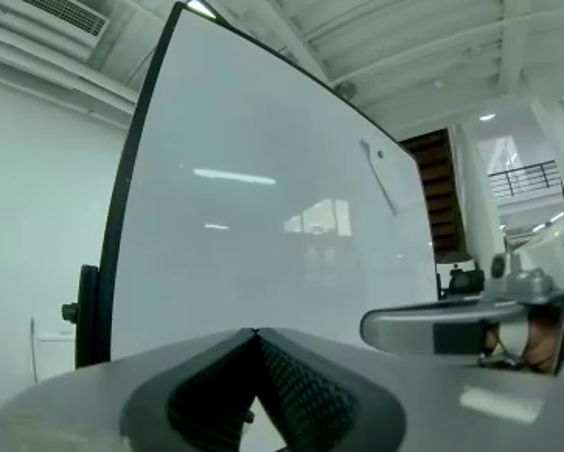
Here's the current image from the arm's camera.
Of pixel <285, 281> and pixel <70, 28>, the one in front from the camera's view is pixel <285, 281>.
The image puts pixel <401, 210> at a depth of 81.2 cm.
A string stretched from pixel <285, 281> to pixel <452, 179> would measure 310.5 cm.
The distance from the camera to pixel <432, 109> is 209.2 cm.
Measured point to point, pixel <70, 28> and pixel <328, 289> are 208.3 cm apart.
